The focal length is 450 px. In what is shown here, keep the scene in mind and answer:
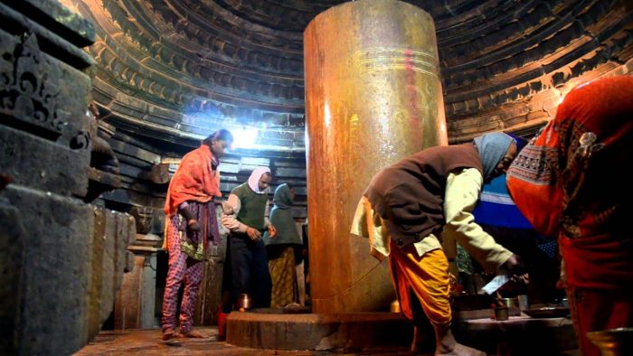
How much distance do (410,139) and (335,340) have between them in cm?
166

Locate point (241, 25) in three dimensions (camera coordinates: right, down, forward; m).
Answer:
(-1.26, -2.56, 7.49)

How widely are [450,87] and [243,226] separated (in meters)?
4.68

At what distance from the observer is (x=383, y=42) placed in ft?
12.2

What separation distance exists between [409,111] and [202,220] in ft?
6.42

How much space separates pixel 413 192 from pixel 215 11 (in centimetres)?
601

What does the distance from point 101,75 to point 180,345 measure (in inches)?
150

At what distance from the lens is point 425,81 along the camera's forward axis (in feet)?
12.3

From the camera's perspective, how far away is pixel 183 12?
6.79 m

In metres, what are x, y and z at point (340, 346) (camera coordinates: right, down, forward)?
(0.14, 1.01, 2.67)

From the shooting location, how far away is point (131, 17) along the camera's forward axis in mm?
5934

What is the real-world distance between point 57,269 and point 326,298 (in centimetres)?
228

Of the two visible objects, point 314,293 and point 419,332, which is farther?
point 314,293

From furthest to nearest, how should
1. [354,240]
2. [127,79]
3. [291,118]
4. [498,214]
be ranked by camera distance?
[291,118]
[127,79]
[354,240]
[498,214]

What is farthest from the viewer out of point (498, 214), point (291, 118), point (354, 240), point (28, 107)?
point (291, 118)

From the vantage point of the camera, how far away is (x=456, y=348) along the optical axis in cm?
217

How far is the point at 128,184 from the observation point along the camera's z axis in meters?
6.17

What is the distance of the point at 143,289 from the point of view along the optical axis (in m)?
5.78

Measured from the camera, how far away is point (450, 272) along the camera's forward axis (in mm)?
3402

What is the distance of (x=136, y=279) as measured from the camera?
18.9 ft

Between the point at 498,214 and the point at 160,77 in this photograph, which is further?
the point at 160,77

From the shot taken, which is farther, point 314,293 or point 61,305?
point 314,293

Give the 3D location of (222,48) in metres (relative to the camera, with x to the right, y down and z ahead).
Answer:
(-1.56, -2.17, 7.43)
